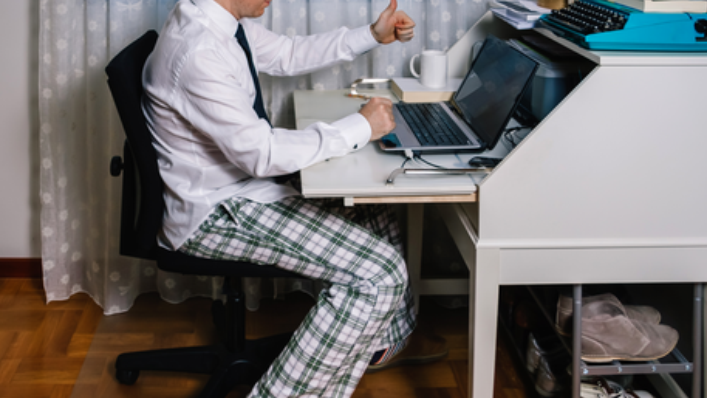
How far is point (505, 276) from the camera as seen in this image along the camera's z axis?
1996 mm

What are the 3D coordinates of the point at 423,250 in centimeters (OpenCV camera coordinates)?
(23, 17, 320)

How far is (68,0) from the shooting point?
2882 millimetres

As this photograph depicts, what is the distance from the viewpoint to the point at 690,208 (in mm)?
1992

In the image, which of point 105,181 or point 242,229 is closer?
point 242,229

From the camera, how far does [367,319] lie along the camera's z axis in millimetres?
2109

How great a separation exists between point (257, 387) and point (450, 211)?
600 millimetres

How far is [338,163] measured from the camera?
6.81 ft

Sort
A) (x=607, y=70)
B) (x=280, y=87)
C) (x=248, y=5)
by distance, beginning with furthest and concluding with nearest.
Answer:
(x=280, y=87) > (x=248, y=5) > (x=607, y=70)

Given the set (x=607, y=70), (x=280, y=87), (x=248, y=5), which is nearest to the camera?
(x=607, y=70)

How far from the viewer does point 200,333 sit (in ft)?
9.56

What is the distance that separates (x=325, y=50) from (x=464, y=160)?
29.5 inches

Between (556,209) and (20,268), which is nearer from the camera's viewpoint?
(556,209)

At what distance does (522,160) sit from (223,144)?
63cm

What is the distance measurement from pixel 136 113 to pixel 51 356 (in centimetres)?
95

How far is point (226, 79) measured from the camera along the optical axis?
6.79ft

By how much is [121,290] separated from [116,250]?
13 centimetres

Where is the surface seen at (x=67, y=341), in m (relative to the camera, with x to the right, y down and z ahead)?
(-0.86, 0.43, 2.82)

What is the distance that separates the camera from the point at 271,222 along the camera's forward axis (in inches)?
86.5

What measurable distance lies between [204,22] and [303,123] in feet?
1.30

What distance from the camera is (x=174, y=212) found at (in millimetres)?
2234

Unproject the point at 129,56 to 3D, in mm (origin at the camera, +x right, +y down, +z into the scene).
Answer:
(-519, -330, 2189)

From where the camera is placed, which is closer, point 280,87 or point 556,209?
point 556,209
